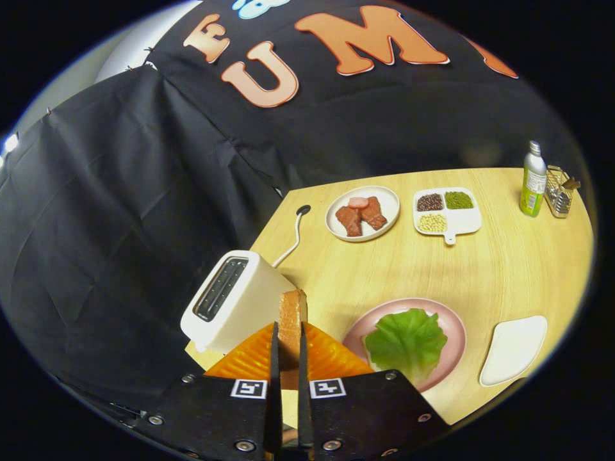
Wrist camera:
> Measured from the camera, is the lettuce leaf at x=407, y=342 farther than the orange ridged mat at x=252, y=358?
yes
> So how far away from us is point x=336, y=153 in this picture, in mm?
809 millimeters
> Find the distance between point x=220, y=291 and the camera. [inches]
13.1 inches
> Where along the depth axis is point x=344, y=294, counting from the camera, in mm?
408 millimeters
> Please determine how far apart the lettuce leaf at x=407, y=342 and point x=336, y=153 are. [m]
0.789 meters
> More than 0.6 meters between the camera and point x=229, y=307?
no
